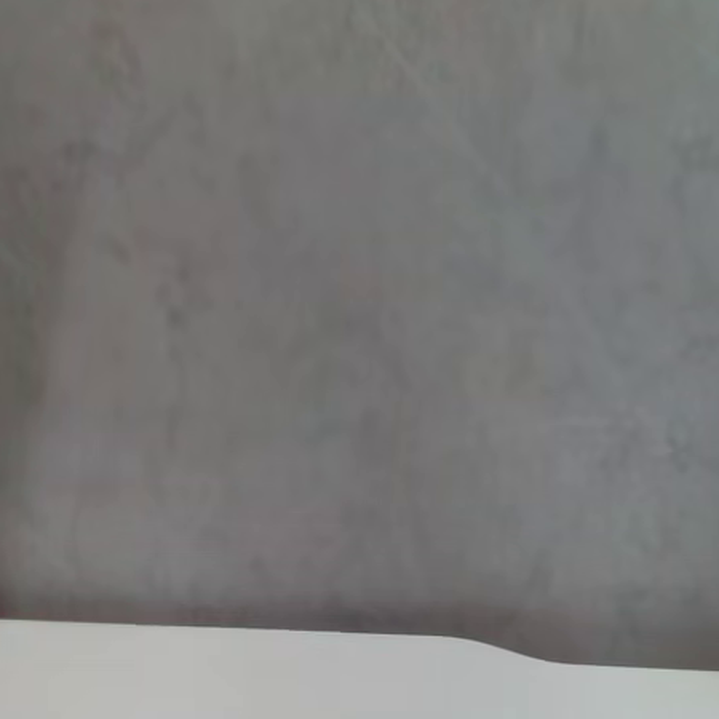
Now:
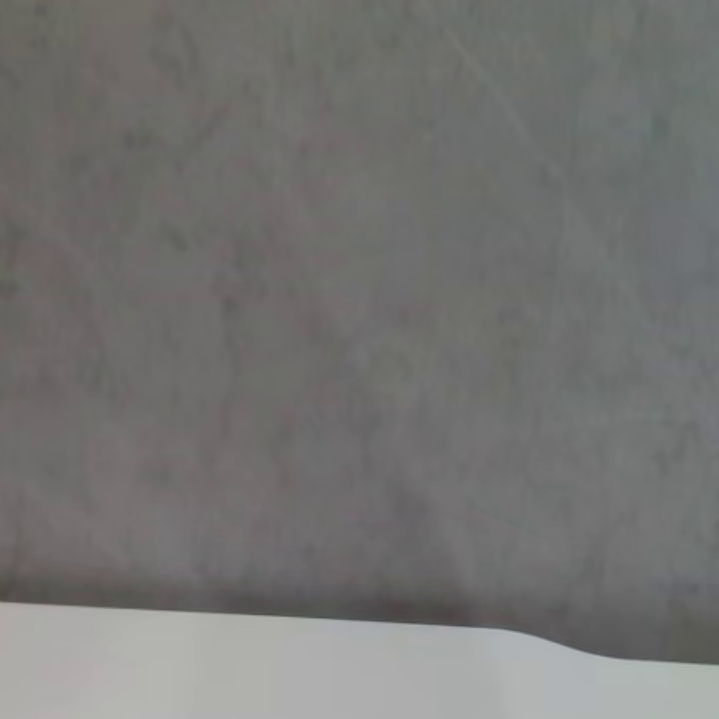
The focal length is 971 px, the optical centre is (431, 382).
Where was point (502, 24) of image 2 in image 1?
[444, 39]
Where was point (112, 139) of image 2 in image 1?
[52, 151]
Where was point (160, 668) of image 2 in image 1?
[103, 685]
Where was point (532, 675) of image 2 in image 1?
[480, 683]
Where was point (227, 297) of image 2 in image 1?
[171, 310]
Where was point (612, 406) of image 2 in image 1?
[557, 415]
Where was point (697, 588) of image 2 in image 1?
[642, 594]
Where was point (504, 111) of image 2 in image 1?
[446, 124]
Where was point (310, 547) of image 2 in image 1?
[257, 560]
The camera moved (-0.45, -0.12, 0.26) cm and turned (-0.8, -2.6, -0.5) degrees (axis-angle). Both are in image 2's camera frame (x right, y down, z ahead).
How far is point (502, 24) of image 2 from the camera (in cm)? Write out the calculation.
Match in image 1: (444, 39)
Lens distortion: small
With the camera's turn undone = (444, 39) rotated by (0.8, 2.6, 0.5) degrees = (491, 23)
Disparity in x = 491 − 502 = -11 px
Pixels from centre = 491 − 431 = 60 px
Depth = (focal length × move right − pixels from centre × move ahead) ÷ disparity = (971 × (-0.45) − 60 × 0.26) ÷ (-11) = (-436.95 − 15.6) ÷ (-11) = -452.55 ÷ (-11) = 41.1 cm
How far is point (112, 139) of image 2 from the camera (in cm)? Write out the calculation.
Match in image 1: (52, 151)
Lens distortion: small
With the camera's turn undone = (52, 151) rotated by (0.8, 2.6, 0.5) degrees = (103, 137)
Disparity in x = 103 − 112 = -9 px, too small to triangulate
Depth ≈ 41.2 cm
